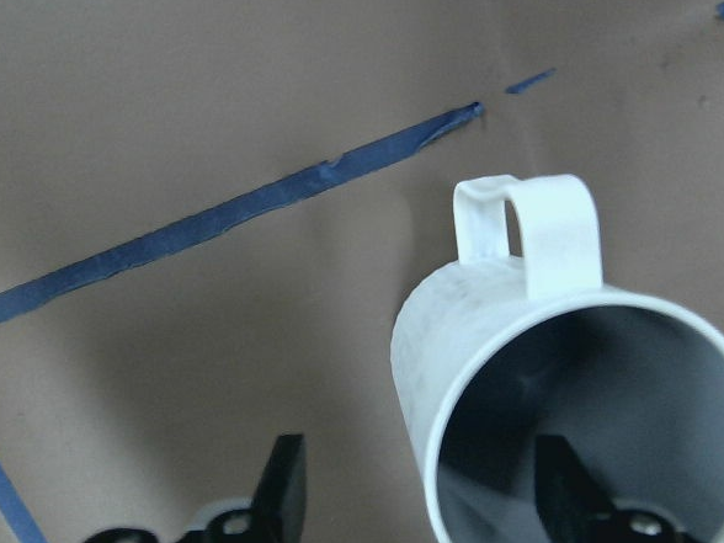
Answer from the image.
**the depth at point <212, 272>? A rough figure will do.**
About 8 inches from the camera.

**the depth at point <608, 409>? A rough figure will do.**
About 7 inches from the camera.

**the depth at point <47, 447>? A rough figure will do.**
About 9 inches from the camera.

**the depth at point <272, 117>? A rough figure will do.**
About 8 inches from the camera.

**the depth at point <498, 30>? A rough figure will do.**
About 8 inches from the camera.

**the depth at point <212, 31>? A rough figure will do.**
About 8 inches from the camera.

